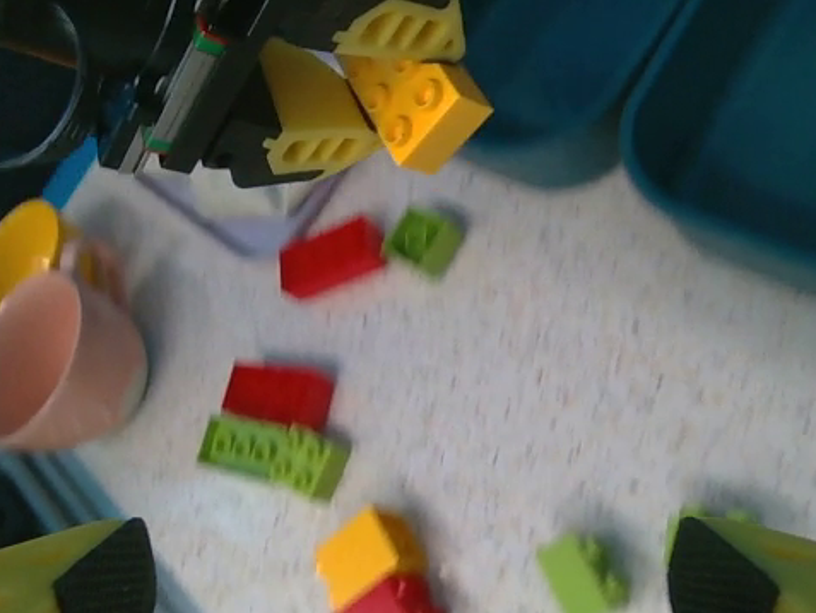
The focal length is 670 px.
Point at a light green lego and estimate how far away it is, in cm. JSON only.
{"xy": [587, 589], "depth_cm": 25.8}
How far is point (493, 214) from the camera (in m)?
0.381
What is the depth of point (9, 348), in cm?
46.9
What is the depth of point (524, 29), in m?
0.417
